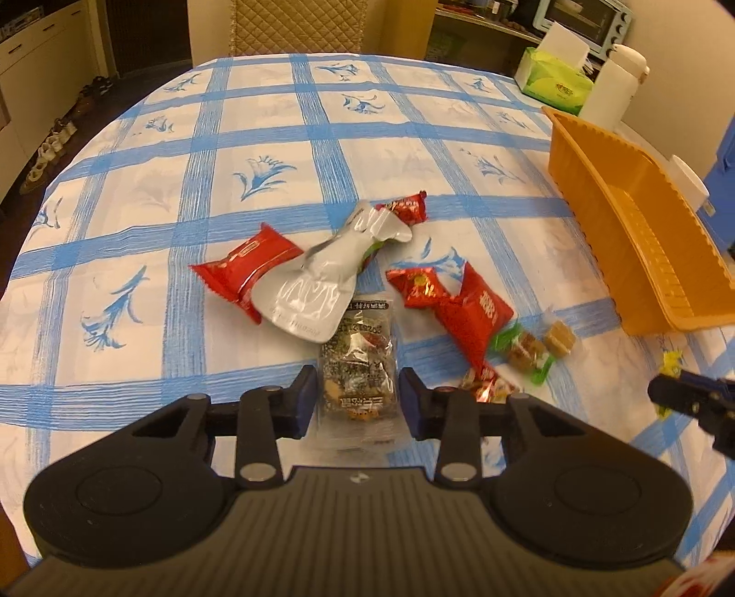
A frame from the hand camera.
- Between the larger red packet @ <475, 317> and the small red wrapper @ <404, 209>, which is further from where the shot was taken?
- The small red wrapper.
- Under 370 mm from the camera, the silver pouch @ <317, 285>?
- yes
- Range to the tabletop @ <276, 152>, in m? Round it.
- I'd estimate 0.28 m.
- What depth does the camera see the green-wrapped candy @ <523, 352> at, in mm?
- Estimated at 186 mm.
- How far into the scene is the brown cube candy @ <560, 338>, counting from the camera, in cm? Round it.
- The camera is 20 cm from the brown cube candy @ <560, 338>.
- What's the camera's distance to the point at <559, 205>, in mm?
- It's roughly 299 mm from the lens.
